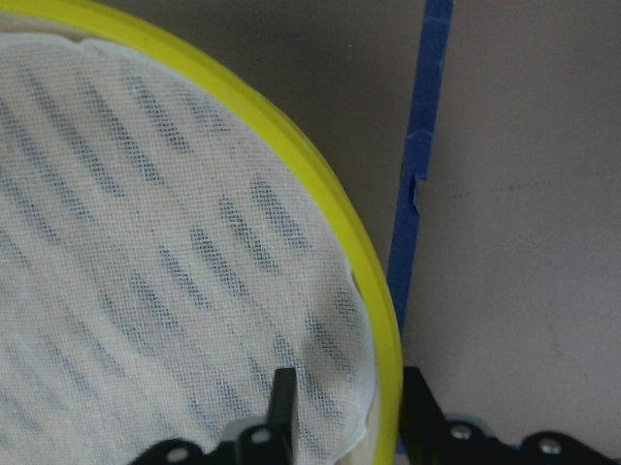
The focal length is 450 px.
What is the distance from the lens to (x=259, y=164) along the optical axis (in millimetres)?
146

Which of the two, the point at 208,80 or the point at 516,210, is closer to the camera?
the point at 208,80

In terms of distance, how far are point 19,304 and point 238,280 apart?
0.258 feet

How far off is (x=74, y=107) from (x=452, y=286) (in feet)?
0.50

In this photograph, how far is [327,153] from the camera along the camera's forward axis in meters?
0.17

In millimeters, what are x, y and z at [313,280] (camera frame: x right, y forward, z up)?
(1, 155, -16)

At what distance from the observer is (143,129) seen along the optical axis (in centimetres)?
14.3

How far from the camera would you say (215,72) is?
0.11 m

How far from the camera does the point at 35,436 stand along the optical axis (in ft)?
0.56

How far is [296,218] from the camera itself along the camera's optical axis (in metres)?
0.15

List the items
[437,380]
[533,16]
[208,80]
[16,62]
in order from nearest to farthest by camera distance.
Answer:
[208,80]
[16,62]
[533,16]
[437,380]

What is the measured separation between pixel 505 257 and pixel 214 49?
0.452ft

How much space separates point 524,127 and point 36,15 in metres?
0.16

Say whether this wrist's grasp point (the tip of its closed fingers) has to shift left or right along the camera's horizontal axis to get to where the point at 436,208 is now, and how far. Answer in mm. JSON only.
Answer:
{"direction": "right", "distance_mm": 37}

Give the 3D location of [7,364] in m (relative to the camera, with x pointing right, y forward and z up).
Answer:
(-0.112, 0.164, -0.048)

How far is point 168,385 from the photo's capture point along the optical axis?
166mm

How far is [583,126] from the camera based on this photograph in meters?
0.17

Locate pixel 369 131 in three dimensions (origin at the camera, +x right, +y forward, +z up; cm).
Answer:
(2.2, 17.1, 3.9)

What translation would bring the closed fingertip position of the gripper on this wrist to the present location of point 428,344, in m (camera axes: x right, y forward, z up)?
(0.037, 0.029, 0.011)

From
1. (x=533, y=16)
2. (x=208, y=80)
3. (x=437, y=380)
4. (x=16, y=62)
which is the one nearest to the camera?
(x=208, y=80)

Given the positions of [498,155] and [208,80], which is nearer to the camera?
[208,80]

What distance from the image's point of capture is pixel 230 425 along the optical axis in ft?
0.54

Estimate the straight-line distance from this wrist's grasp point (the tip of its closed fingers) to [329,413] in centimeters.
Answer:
1.1

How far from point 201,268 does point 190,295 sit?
0.43 inches

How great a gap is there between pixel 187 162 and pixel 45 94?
48mm

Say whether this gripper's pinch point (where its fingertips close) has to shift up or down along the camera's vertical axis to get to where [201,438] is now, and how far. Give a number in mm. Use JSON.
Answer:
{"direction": "down", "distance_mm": 20}

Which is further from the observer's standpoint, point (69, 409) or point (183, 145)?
point (69, 409)
